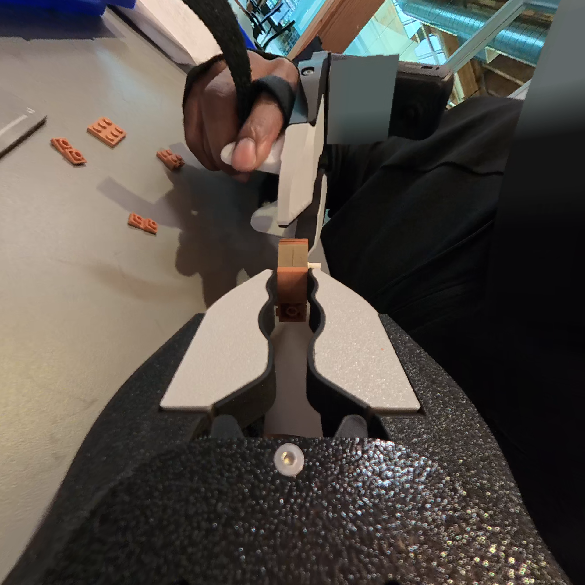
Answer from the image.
Query: Using depth, how far is the spot at pixel 50,444 from the brown brick assembly at 292,278 (meters)?
Result: 0.115
Query: What's the range from the camera to the brown brick assembly at 292,278 (meters)?
Result: 0.128
Query: Compare the spot at pixel 381,0 with the spot at pixel 50,444: which one is closer to the camera?
Result: spot at pixel 50,444
